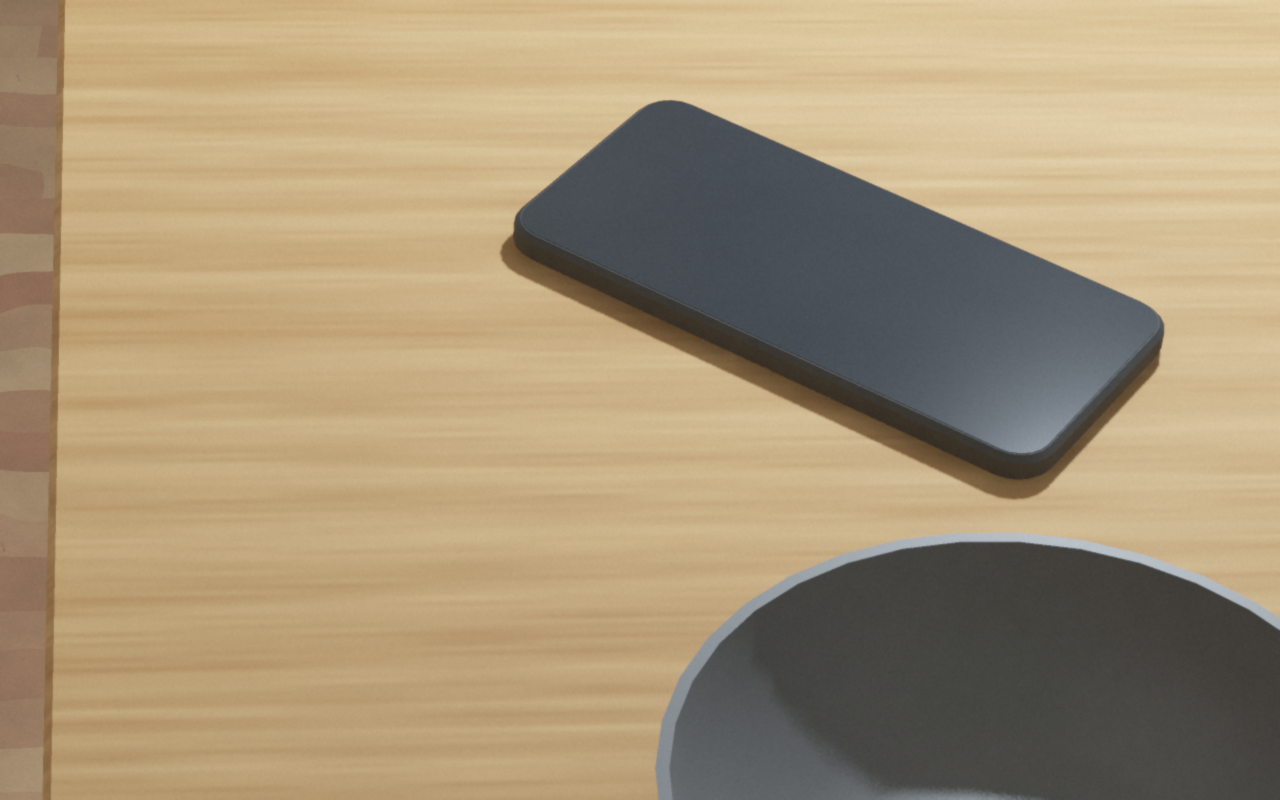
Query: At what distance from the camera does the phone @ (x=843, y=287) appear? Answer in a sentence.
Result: It's about 1.062 metres away.
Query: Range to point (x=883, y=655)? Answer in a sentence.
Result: The camera is 0.936 metres from point (x=883, y=655).
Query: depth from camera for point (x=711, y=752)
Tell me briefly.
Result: Somewhere near 0.900 metres.
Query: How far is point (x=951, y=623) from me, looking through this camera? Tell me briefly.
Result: Around 0.941 metres.
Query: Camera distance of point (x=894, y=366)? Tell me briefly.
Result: Looks like 1.039 metres.
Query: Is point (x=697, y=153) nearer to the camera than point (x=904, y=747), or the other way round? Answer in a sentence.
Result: It looks like point (x=904, y=747) is nearer.
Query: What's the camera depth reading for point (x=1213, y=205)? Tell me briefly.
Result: Around 1.113 metres.
